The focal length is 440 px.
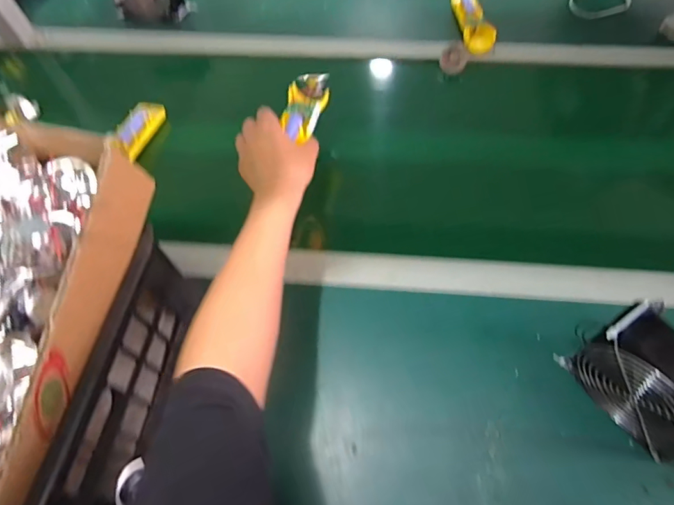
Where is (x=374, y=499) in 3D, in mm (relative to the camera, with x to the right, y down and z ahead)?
(37, 233, 409)

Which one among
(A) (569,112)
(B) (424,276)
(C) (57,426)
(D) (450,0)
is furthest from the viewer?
(A) (569,112)

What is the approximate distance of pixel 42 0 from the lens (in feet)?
2.991

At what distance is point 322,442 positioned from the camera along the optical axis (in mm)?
441

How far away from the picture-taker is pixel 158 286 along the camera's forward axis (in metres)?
0.460

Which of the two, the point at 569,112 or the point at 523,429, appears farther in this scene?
the point at 569,112

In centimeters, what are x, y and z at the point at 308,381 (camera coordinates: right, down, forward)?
(-2.8, 13.9, 47.2)

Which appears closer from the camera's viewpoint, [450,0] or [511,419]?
[511,419]

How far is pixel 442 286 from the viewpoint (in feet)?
1.683

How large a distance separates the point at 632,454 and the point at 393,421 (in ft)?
0.758

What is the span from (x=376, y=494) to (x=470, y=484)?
9.0cm

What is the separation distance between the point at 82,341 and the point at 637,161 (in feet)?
3.758

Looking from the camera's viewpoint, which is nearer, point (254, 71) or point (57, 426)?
point (57, 426)

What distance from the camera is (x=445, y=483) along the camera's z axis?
409mm

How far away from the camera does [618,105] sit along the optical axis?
90.7cm

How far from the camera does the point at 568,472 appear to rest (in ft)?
1.309

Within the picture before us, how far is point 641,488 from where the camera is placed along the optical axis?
1.248 feet

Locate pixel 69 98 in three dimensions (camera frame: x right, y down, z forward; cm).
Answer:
(-53.5, -31.1, 93.6)

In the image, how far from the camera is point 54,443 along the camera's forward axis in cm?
33.5

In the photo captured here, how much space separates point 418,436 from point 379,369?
3.10 inches

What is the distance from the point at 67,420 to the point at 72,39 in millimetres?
784

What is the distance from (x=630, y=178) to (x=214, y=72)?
100.8 cm

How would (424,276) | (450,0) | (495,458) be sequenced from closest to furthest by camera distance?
1. (495,458)
2. (424,276)
3. (450,0)
